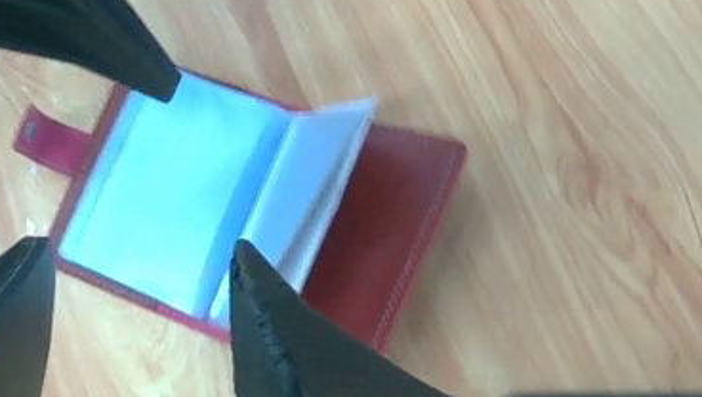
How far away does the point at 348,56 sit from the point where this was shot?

Approximately 367 mm.

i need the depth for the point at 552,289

Approximately 345 mm.

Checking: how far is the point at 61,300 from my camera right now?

Approximately 345 mm.

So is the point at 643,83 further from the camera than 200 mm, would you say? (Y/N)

Y.

